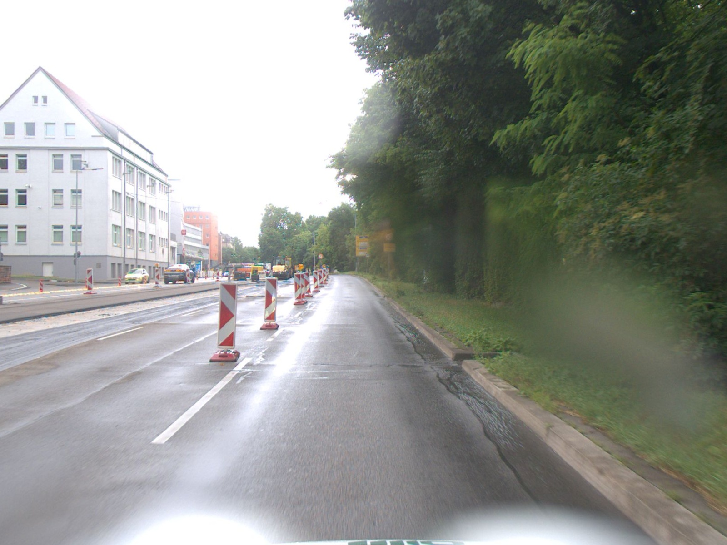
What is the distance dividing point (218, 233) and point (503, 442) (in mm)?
7228

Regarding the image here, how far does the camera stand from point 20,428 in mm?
7136

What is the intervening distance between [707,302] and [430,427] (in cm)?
357

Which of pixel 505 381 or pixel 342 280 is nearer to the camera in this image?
pixel 505 381

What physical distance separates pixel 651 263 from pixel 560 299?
8.44 meters

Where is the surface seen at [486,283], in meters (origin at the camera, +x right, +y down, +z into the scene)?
(4.68, 0.39, 27.84)

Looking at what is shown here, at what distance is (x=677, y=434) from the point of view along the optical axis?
5806 mm

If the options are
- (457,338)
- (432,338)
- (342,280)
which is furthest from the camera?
(342,280)

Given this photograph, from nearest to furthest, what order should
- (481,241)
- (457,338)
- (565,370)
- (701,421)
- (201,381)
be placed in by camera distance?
1. (701,421)
2. (565,370)
3. (201,381)
4. (457,338)
5. (481,241)

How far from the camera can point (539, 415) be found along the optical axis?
7247mm

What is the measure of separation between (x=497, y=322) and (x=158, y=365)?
9798 millimetres

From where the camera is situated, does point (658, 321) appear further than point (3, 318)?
No

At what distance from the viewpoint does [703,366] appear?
8.63 metres

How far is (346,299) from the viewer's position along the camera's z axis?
3457cm

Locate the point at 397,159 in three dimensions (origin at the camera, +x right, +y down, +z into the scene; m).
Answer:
(1.35, -4.30, 29.26)

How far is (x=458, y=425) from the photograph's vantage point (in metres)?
7.35

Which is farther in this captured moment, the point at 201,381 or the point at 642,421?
the point at 201,381

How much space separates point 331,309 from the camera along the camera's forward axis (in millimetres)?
26488

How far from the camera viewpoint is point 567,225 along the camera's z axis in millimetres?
10308

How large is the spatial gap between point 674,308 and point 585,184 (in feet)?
7.11

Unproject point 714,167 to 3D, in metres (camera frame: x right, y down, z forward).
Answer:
(4.17, -1.19, 8.68)

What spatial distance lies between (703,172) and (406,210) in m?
31.6

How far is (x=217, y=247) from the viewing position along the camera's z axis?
41.5 ft
